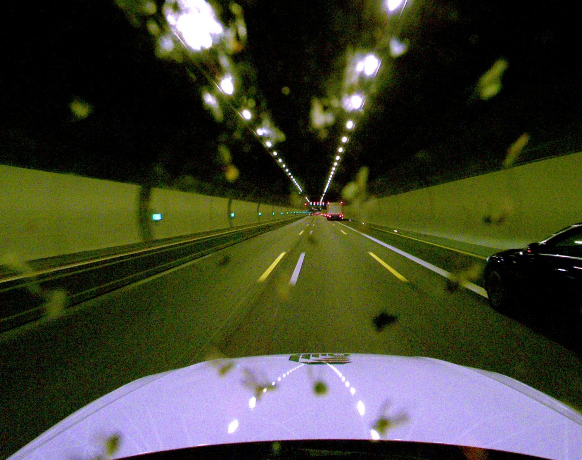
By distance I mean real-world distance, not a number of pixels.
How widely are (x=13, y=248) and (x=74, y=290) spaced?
725 centimetres

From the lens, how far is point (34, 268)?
1124 cm

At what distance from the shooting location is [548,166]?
35.6 feet

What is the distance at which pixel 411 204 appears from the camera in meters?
28.4

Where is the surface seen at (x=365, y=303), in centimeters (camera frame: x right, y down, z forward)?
(128, 121, 634)

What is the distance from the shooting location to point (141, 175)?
20.2m

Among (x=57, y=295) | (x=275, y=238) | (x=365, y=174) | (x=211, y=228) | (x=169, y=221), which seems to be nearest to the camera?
(x=57, y=295)

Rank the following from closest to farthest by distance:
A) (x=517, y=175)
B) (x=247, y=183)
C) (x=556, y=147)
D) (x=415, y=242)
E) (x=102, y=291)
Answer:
(x=102, y=291) → (x=556, y=147) → (x=517, y=175) → (x=415, y=242) → (x=247, y=183)

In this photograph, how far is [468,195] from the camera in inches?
679

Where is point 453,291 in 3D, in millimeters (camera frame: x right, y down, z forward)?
(3058, 1140, 6915)

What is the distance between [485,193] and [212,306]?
1350cm

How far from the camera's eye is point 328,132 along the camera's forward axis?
29.7 meters

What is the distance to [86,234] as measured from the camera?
16.1 m

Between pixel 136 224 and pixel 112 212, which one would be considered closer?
pixel 112 212

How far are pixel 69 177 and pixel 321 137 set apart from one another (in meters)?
21.7

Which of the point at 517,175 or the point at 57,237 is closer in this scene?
the point at 517,175

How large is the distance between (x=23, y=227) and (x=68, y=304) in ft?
26.4

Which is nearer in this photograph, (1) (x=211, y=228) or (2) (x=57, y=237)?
(2) (x=57, y=237)

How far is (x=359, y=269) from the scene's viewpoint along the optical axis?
32.6 feet

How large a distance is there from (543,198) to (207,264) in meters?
10.8

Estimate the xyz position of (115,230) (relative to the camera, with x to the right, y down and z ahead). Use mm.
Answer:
(-8181, 3, 18314)

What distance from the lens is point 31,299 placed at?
19.6ft

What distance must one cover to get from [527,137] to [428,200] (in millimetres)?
12747
